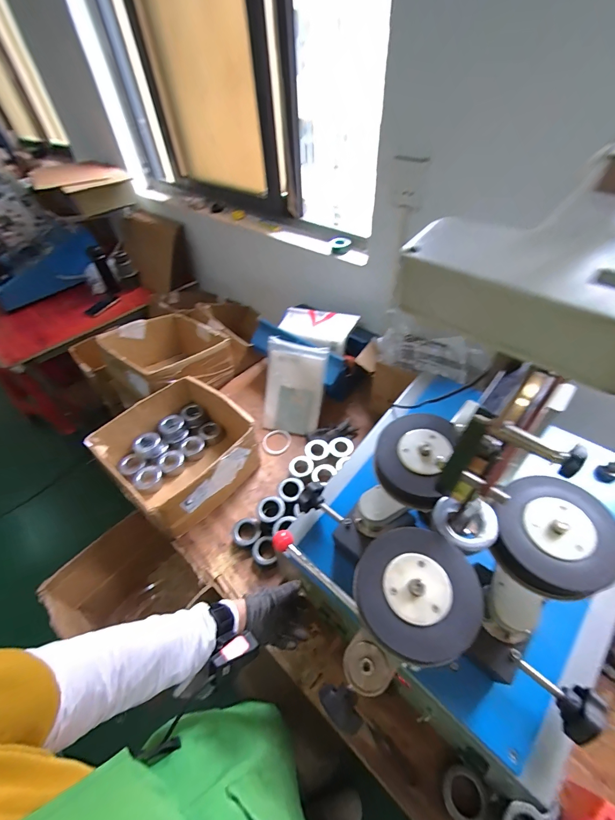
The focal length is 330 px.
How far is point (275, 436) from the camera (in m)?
1.03
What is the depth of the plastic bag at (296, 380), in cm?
102.9
